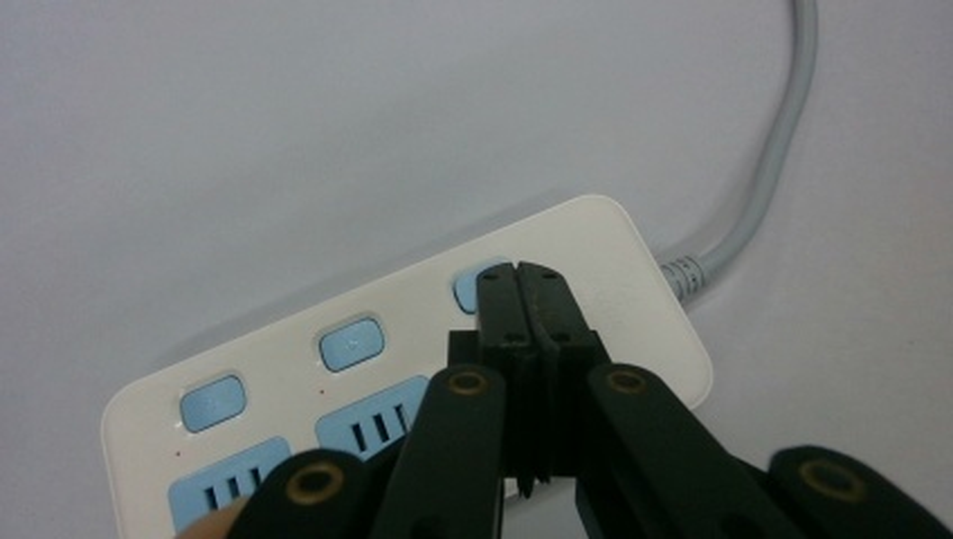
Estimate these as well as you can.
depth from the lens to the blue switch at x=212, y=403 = 14 centimeters
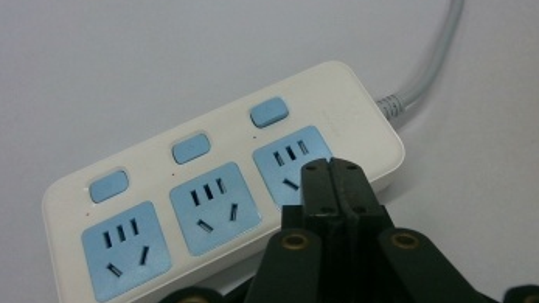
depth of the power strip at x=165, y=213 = 15 centimeters
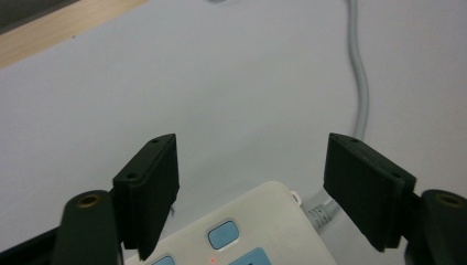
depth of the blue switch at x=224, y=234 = 15 centimeters
